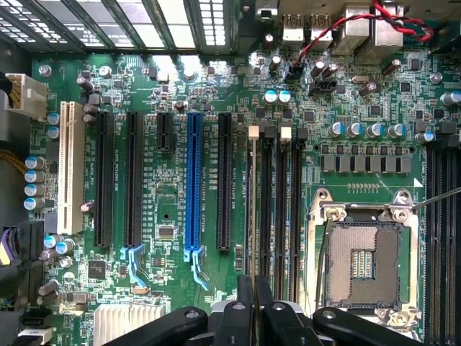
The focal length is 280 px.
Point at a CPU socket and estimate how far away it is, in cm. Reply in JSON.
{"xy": [359, 251], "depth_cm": 19.3}
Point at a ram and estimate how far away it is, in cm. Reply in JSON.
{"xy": [250, 217], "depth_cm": 19.4}
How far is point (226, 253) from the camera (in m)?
0.195
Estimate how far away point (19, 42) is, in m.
0.183
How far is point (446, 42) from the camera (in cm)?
18.3
